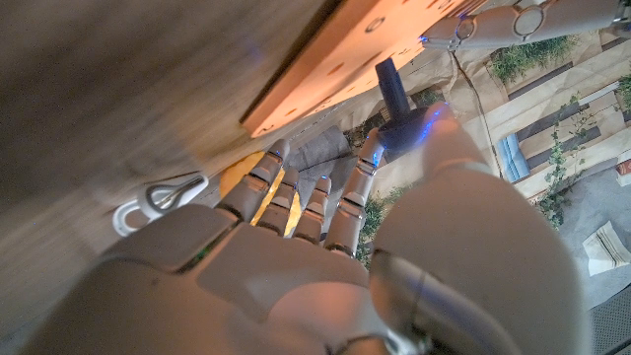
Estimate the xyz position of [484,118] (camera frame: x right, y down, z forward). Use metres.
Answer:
(0.439, -0.163, 0.582)

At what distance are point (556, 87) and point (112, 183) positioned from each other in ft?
3.006

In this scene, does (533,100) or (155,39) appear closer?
(155,39)

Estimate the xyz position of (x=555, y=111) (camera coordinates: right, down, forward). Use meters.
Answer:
(0.644, -0.185, 0.597)

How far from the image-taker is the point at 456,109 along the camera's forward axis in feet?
1.907

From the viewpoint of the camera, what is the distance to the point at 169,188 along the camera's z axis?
5.44 inches

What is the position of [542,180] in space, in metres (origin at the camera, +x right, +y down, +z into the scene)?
(0.626, -0.011, 0.614)

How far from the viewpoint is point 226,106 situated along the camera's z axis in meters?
0.100

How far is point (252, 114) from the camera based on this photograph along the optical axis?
0.118m

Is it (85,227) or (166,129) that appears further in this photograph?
(85,227)

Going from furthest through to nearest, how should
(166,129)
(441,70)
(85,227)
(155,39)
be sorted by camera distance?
(441,70), (85,227), (166,129), (155,39)

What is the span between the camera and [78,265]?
9.02 inches

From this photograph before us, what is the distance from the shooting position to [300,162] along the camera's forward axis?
61.0cm

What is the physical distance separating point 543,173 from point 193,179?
0.847 metres

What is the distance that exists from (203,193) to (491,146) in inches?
27.54

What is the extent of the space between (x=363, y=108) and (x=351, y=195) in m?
0.497

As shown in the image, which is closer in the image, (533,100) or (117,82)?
(117,82)

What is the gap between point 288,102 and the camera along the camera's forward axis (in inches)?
4.38

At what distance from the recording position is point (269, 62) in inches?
3.46

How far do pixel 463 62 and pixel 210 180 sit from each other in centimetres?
66.7

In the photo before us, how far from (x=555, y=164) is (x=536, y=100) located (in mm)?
174

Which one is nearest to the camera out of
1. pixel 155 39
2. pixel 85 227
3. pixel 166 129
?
pixel 155 39

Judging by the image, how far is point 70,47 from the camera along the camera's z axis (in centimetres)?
4.0
